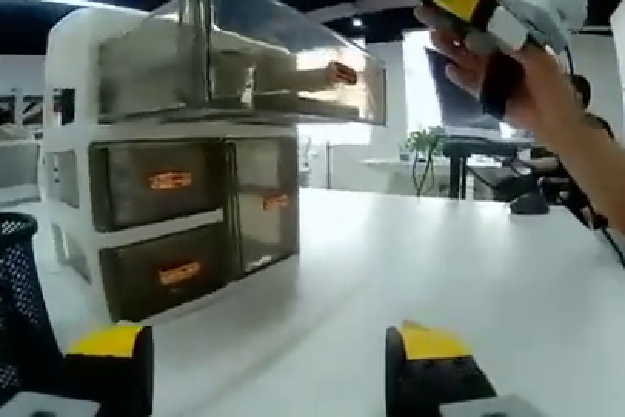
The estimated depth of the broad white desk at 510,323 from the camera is 17 cm.
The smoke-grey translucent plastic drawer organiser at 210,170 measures 6 cm across.
